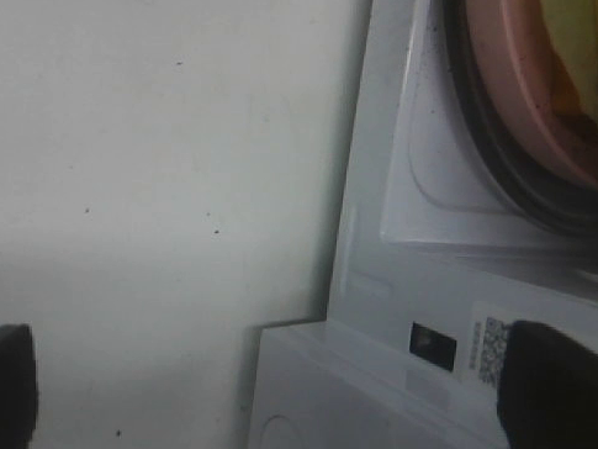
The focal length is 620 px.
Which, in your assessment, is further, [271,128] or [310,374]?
[271,128]

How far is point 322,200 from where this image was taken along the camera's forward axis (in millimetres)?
298

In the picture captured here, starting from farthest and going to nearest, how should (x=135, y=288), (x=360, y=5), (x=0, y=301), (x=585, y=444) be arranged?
(x=360, y=5)
(x=135, y=288)
(x=0, y=301)
(x=585, y=444)

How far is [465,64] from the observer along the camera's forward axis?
0.27 meters

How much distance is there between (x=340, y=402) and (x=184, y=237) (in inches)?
3.72

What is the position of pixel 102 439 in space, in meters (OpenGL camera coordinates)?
(-0.082, -0.090, -0.257)

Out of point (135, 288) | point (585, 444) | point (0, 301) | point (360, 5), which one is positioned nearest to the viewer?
point (585, 444)

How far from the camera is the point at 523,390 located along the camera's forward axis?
0.379 feet

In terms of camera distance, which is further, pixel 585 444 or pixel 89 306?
pixel 89 306

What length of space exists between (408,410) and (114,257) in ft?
0.42

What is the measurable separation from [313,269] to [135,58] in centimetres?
12.9

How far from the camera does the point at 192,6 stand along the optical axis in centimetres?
24.9

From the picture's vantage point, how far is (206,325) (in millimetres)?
276

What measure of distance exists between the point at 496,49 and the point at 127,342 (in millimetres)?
193

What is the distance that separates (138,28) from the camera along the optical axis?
239mm

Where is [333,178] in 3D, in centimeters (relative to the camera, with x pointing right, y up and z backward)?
(1.7, 2.2, -29.9)

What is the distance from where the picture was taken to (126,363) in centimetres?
25.8

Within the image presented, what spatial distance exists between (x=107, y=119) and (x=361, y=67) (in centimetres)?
12.7

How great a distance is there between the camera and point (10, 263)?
22.6 centimetres

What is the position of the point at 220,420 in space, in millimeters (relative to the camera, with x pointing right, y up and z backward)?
(-37, -90, -288)

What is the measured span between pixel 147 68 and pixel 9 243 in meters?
0.09

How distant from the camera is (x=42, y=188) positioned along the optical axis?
0.748 ft

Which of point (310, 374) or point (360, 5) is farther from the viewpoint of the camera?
point (360, 5)
